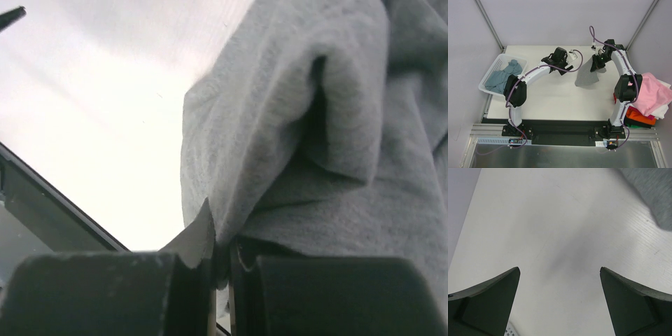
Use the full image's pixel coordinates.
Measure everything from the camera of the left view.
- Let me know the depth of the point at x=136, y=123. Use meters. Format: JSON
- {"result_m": 0.335}
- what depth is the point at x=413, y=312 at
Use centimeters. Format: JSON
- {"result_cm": 3.0}
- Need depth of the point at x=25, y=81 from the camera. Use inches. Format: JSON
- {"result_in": 15.6}
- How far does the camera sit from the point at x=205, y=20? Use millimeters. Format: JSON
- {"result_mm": 252}
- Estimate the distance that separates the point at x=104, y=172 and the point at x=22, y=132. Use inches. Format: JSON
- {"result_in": 7.1}
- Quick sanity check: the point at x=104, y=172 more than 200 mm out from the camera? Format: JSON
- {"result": true}
